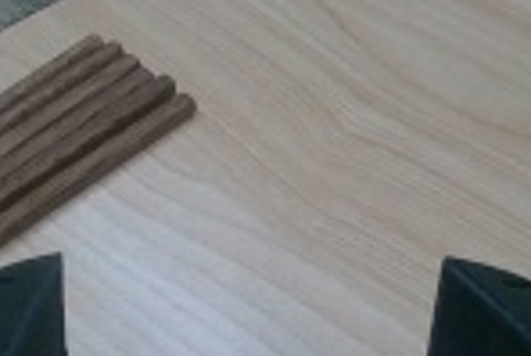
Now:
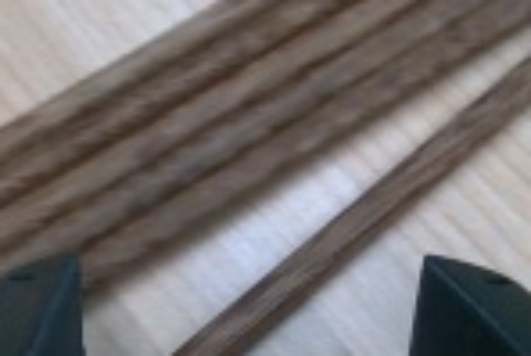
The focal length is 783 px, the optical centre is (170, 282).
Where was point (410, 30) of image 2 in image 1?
out of view
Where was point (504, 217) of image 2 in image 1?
hidden
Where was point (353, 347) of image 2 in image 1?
out of view
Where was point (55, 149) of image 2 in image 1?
out of view
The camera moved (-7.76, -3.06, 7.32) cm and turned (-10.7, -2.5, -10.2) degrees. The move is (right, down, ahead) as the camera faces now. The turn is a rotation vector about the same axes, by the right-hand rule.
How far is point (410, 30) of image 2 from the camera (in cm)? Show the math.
In image 1: out of view, so can't triangulate
Depth by eye ≈ 13.5 cm
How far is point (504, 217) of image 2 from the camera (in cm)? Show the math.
In image 1: hidden, so can't triangulate
Depth by eye ≈ 12.7 cm
